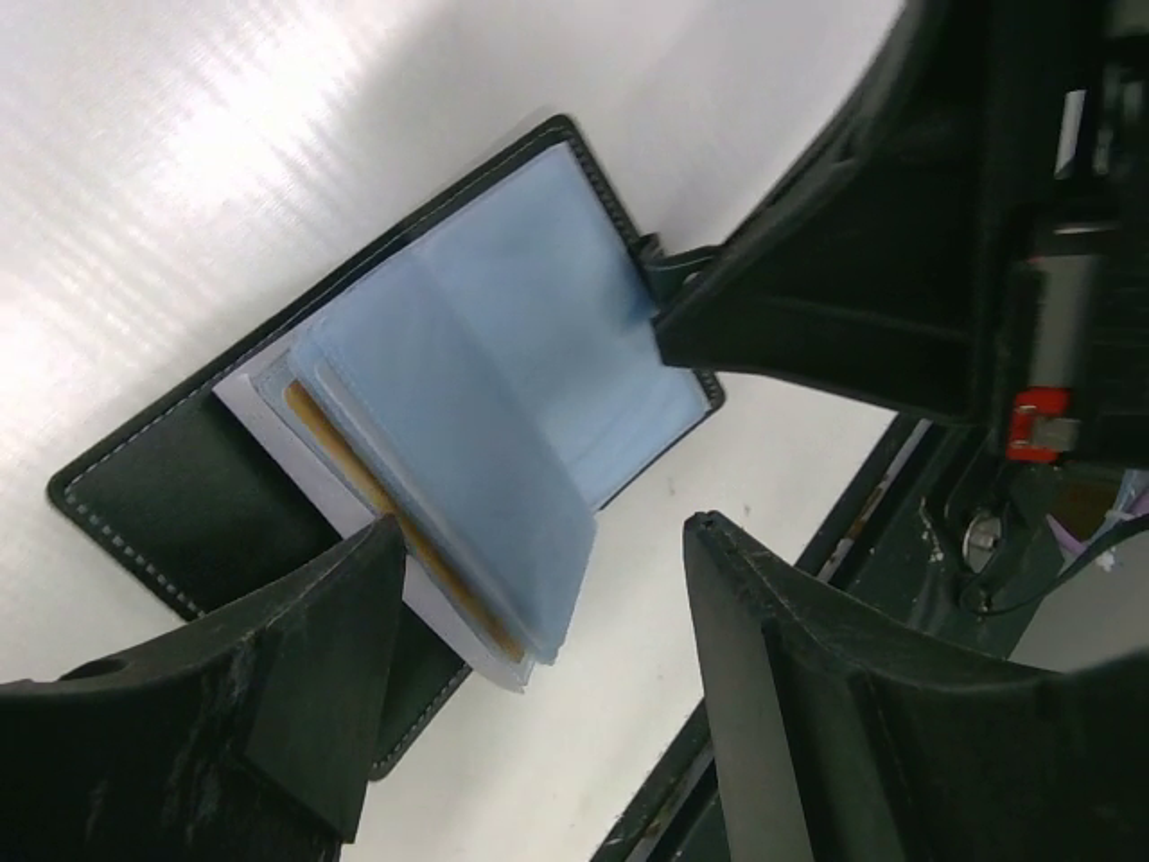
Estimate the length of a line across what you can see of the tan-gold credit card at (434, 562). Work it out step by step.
True size ≈ 8.2 cm
Edge pixels: (288, 388), (518, 661)
Apparent size = √((518 − 288)² + (661 − 388)²) = 357 px
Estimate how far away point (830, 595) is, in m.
0.095
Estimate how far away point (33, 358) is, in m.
0.147
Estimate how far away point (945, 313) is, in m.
0.137
